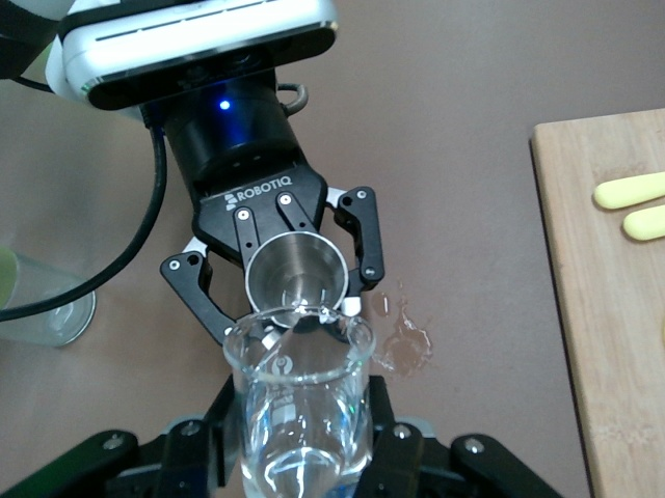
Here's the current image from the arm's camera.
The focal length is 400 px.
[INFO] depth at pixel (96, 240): 0.424 m.
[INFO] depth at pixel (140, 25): 0.151 m.
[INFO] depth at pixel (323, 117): 0.412 m.
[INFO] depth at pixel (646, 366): 0.253 m.
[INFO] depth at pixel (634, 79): 0.346 m.
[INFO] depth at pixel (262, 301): 0.180 m.
